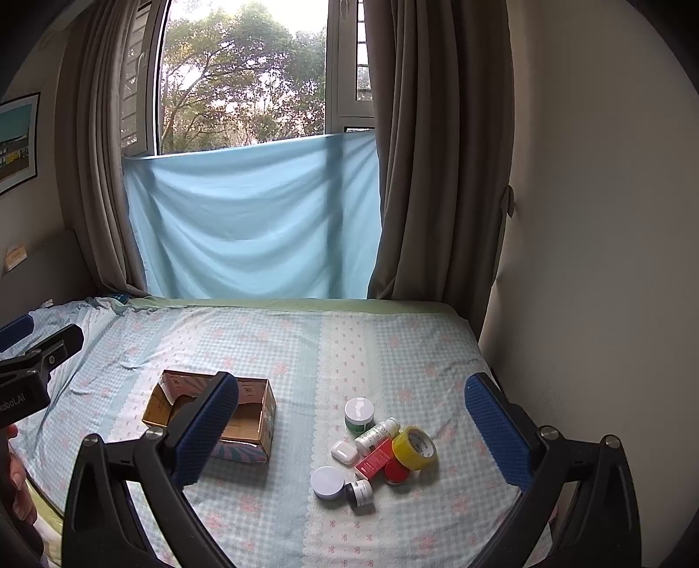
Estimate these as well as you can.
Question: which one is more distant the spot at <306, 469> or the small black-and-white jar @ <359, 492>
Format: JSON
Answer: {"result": "spot at <306, 469>"}

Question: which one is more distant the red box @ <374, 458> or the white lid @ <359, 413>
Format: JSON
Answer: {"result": "white lid"}

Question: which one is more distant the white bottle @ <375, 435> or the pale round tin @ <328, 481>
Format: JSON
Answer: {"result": "white bottle"}

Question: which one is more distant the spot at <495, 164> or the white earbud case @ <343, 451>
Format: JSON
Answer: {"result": "spot at <495, 164>"}

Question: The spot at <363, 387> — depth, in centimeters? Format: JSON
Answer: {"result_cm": 68.6}

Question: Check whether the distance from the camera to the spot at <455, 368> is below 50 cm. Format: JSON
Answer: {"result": false}

